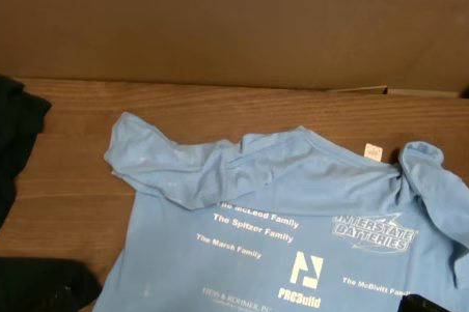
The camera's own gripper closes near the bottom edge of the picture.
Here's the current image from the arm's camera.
Q: What's the forward offset of the T-shirt at pixel (290, 231) from the fingertips along the tool axis?
A: roughly 31.2 centimeters
Q: How far sideways must you move the gripper to be aligned with the T-shirt at pixel (290, 231)?
A: right 6.9 centimeters
